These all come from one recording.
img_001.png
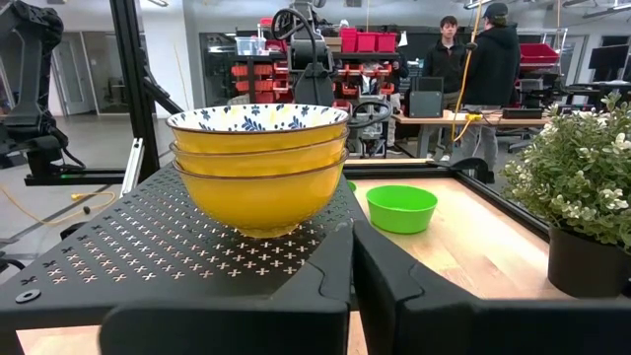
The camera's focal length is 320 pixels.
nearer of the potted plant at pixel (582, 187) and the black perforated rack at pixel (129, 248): The black perforated rack.
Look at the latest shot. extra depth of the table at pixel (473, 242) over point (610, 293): 6.0 in.
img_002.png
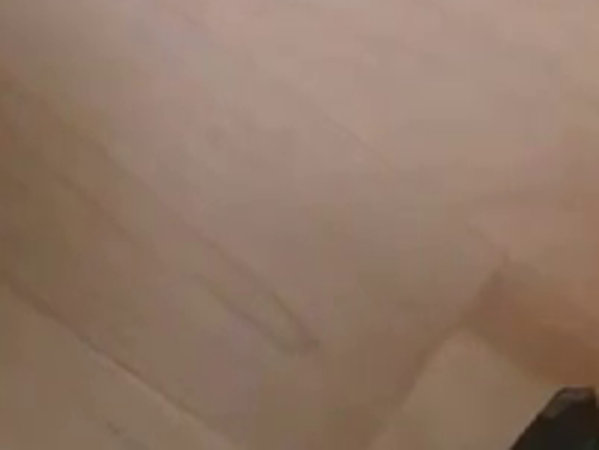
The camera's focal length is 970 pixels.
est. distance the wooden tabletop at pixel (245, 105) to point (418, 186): 1.1 in.
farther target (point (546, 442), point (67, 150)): Point (67, 150).
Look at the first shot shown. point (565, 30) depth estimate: 177.9 in.
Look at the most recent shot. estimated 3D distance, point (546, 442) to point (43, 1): 4.1 in.
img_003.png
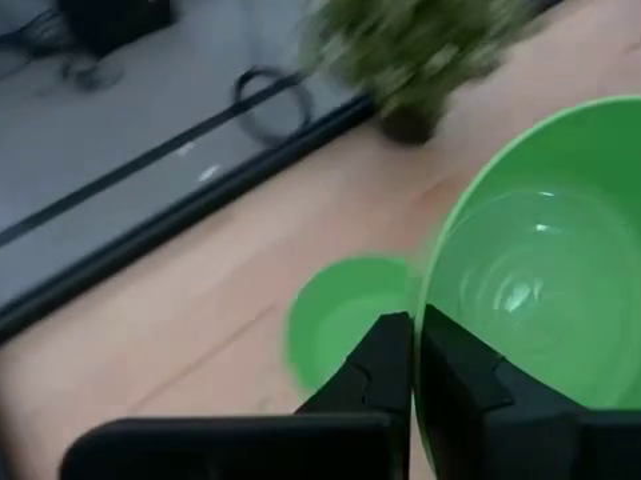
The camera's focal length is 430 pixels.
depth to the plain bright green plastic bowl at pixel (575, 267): 5.4 in.
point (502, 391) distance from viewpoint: 2.3 in.
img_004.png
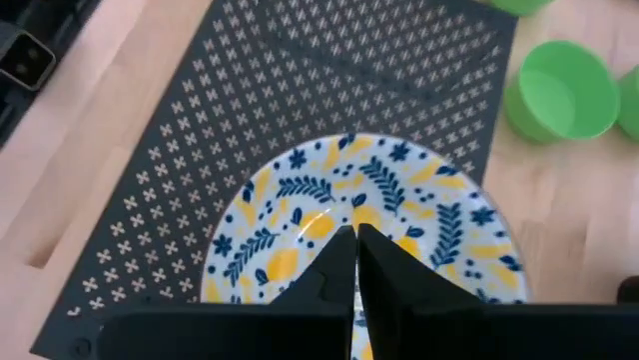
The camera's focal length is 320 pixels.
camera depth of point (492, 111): 8.8 in.
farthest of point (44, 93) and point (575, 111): Point (575, 111).
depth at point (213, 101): 8.5 in.
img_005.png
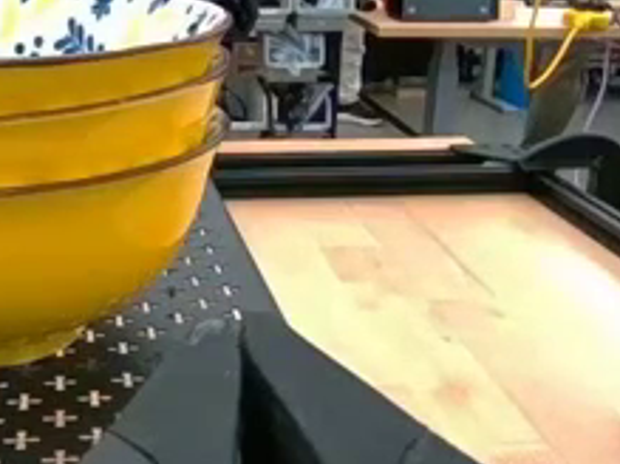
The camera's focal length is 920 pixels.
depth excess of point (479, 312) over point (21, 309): 17.1 in.
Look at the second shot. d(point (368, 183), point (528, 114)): 1.1 in.
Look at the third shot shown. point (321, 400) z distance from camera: 2.4 in.
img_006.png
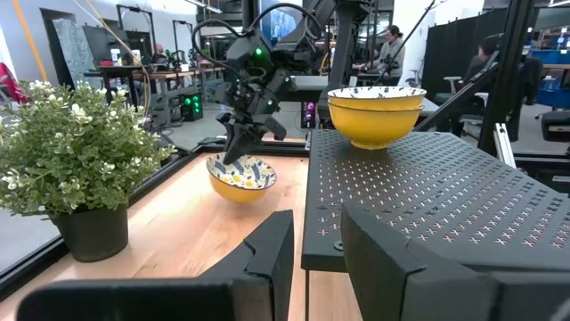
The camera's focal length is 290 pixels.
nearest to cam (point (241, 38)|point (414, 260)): Point (414, 260).
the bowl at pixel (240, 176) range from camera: 21.0 in.
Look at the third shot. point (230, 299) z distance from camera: 14.8 in.
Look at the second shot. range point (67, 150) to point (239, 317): 1.4 in.
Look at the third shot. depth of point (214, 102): 71.8 in.
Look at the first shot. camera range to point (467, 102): 114.2 in.
